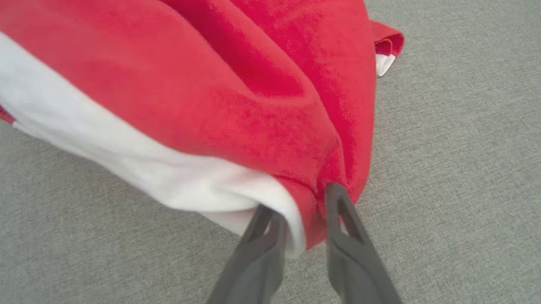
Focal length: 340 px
how far past the point at x=417, y=247 is the point at x=430, y=141, depth-wise
I need it in centimeters.
=> 3.3 centimeters.
How far is the point at x=481, y=225 from where the picture was taken (centimeters)?
=> 15.3 centimeters.
How far back from the lens is the point at x=491, y=129 (centimeters)?
=> 18.6 centimeters.
